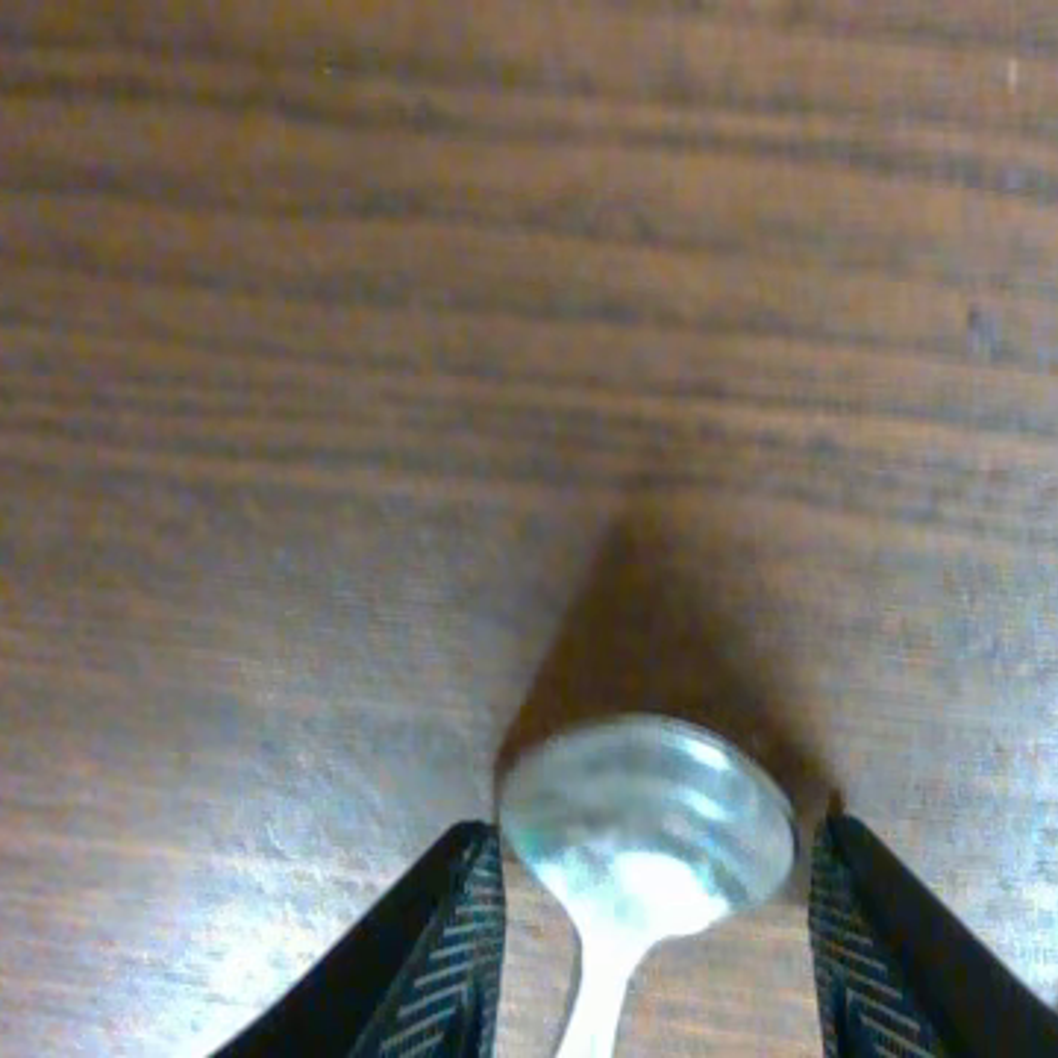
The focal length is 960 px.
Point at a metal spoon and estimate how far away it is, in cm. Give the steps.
Pixel: (645, 818)
Edge pixels: (559, 900), (794, 845)
Size in pixels = sqrt((794 - 559)**2 + (900 - 845)**2) = 241 px
Real size ~ 2.5 cm
Depth = focal length * real size / size in pixels = 960 * 2.5 / 241 = 10.0 cm
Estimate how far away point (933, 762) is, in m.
0.092
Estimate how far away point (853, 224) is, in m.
0.077
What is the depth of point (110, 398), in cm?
8.7
